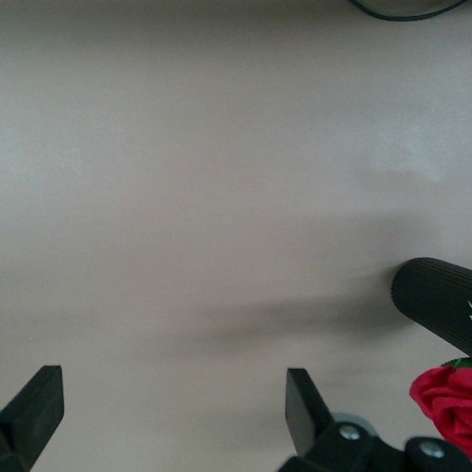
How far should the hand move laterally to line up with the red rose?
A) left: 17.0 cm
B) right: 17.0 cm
B)
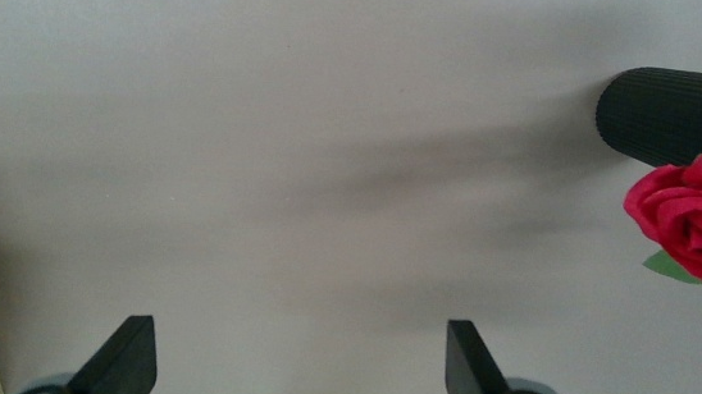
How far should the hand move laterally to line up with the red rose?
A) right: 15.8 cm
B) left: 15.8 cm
A)
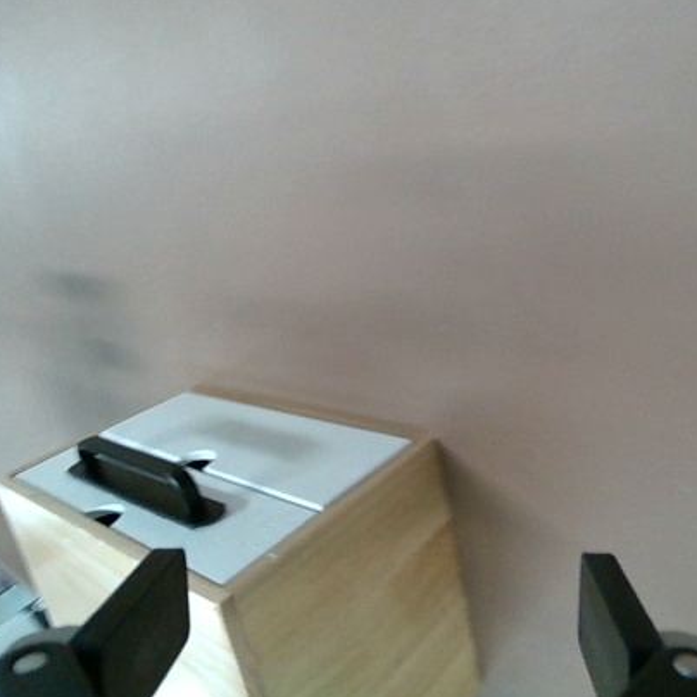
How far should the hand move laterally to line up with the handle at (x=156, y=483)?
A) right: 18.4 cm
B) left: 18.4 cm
B)
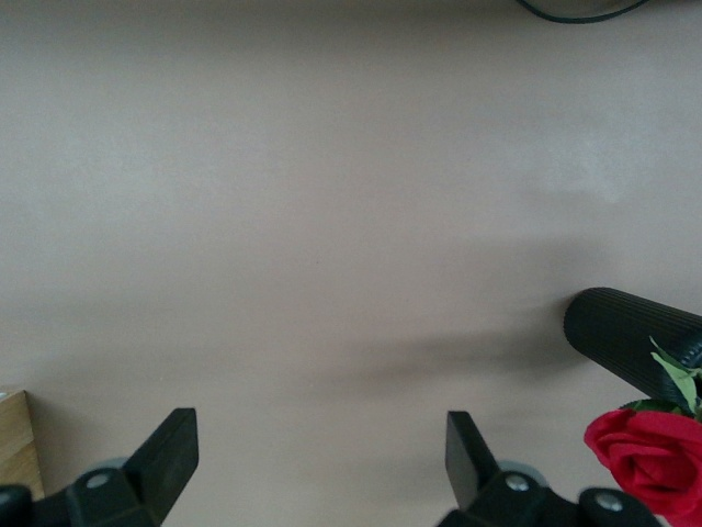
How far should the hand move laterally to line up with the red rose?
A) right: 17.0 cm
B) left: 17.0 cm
A)
